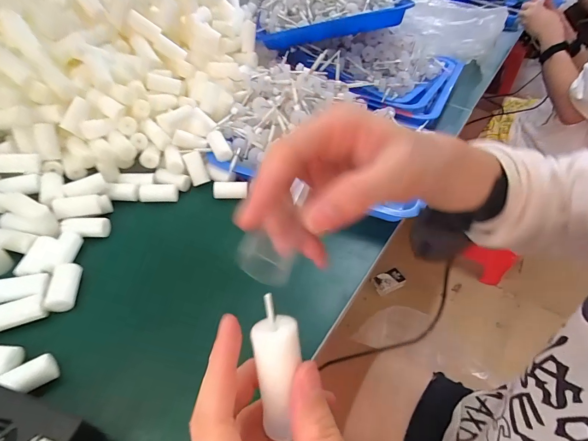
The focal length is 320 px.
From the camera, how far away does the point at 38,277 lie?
0.946ft

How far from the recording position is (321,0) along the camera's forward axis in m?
0.512

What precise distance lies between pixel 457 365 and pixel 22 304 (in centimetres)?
72.4

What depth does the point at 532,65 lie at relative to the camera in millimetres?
2110

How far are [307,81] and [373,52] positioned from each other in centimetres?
20.1

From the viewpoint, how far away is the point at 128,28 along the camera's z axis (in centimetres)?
41.4

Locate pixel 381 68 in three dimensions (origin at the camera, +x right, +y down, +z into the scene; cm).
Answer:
(14.9, -25.8, 54.6)

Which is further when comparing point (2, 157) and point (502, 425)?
point (2, 157)

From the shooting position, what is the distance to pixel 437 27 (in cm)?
68.9

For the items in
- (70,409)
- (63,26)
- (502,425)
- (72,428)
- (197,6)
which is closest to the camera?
(72,428)

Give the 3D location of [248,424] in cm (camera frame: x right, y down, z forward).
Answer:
(-2.2, 9.7, 15.2)

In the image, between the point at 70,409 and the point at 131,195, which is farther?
the point at 131,195

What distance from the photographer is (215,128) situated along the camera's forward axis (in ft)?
1.395

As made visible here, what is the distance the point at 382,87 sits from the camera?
52.1 centimetres

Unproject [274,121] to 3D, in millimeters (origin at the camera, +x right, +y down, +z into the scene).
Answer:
(-24, -124, 402)

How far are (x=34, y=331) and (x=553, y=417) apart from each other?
0.412m

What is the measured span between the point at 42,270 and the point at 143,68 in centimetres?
26.7

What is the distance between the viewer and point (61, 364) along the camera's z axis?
0.829 ft

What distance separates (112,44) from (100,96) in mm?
89

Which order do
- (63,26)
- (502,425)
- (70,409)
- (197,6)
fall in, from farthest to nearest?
(197,6), (63,26), (502,425), (70,409)

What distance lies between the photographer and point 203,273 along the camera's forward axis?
37.9cm

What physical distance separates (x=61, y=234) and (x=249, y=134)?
0.749 feet

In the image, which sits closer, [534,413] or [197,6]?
[534,413]
